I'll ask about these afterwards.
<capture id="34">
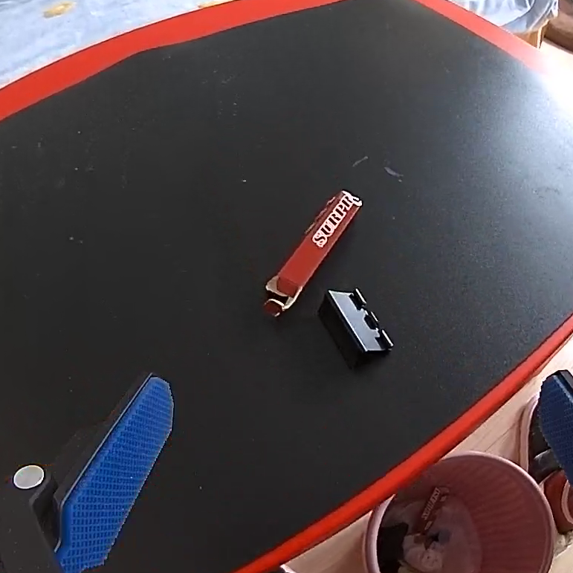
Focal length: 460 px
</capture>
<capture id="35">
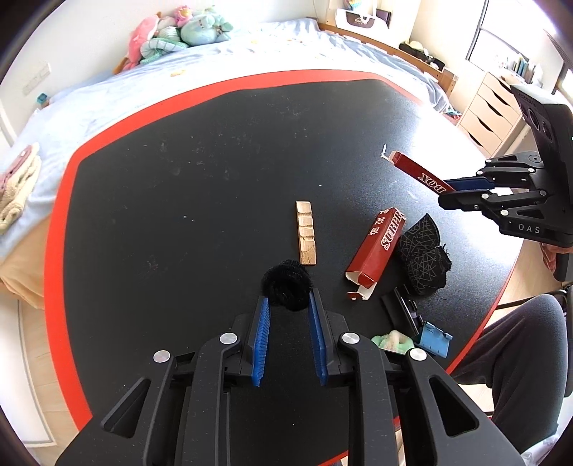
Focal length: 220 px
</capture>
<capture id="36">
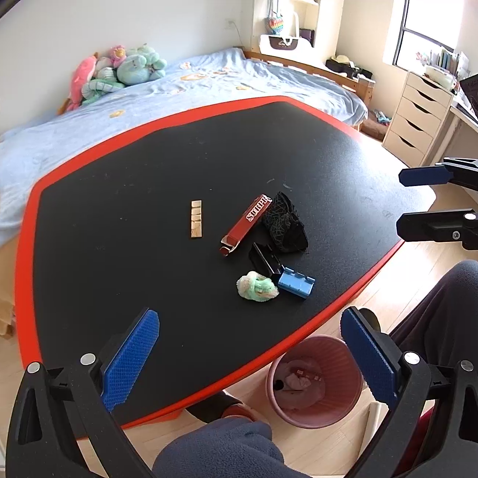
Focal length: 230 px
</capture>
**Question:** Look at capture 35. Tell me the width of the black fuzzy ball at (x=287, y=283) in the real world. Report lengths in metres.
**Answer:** 0.027 m

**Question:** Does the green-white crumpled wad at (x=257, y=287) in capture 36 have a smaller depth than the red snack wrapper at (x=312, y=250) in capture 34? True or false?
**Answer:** True

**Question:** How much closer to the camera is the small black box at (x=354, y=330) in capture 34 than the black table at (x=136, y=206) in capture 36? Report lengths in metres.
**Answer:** 0.047 m

